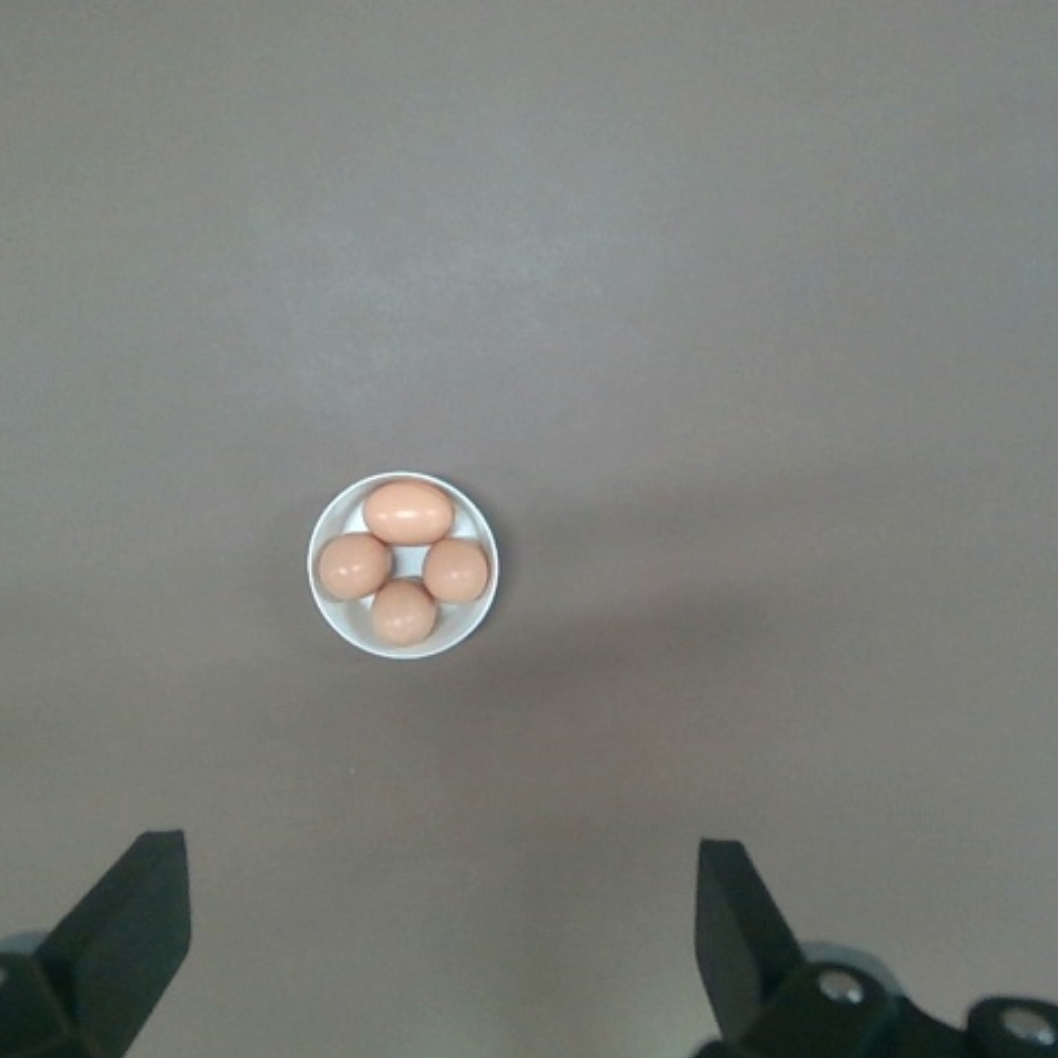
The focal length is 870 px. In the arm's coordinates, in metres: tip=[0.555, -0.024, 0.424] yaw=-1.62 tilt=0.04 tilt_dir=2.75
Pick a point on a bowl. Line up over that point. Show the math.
Bowl: pixel (350, 617)
Spot straight below the gripper: (492, 543)
Offset right in the picture ≈ -0.091 m
Offset up in the picture ≈ -0.048 m
Picture right, in the arm's axes = (cos(yaw), sin(yaw)) = (cos(-1.62), sin(-1.62)) = (-0.049, -0.999)
Picture up, in the arm's axes = (-sin(yaw), cos(yaw)) = (0.999, -0.049)
Move = offset right · picture right + offset up · picture up = -0.091 · (-0.049, -0.999) + (-0.048) · (0.999, -0.049) = (-0.043, 0.093) m
New position = tip + move = (0.555, -0.024) + (-0.043, 0.093) = (0.512, 0.069) m
Distance to move = √((-0.043)² + 0.093²) = 0.102 m
Already lined up (within 0.02 m)? 0.102 ≥ 0.02, so no
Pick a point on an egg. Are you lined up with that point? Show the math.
Egg: pixel (409, 514)
Spot straight below the gripper: (492, 543)
Offset right in the picture ≈ -0.051 m
Offset up in the picture ≈ 0.020 m
Picture right, in the arm's axes = (cos(yaw), sin(yaw)) = (cos(-1.62), sin(-1.62)) = (-0.049, -0.999)
Picture up, in the arm's axes = (-sin(yaw), cos(yaw)) = (0.999, -0.049)
Move = offset right · picture right + offset up · picture up = -0.051 · (-0.049, -0.999) + 0.020 · (0.999, -0.049) = (0.022, 0.050) m
New position = tip + move = (0.555, -0.024) + (0.022, 0.050) = (0.577, 0.026) m
Distance to move = √(0.022² + 0.050²) = 0.055 m
Lined up (within 0.02 m)? 0.055 ≥ 0.02, so no
